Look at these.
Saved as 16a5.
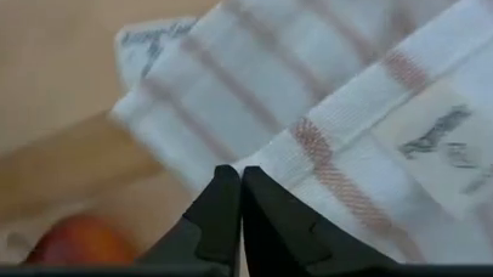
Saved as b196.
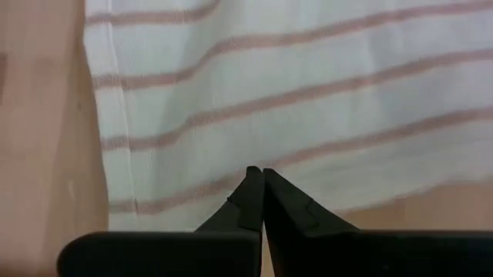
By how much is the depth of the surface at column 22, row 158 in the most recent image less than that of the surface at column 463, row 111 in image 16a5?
9.2 centimeters

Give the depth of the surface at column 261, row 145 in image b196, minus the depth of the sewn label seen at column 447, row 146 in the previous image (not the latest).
-9.1 centimeters

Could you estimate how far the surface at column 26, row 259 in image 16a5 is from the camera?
about 21.5 centimeters

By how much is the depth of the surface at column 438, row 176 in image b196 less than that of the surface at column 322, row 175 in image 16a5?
8.8 centimeters

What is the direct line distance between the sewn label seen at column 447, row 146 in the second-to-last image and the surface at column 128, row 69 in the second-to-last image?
about 18.5 centimeters

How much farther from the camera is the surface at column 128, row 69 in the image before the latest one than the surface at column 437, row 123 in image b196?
8.9 centimeters

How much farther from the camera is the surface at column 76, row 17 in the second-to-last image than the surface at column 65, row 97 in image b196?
9.3 centimeters

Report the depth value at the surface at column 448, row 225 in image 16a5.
about 22.8 centimeters

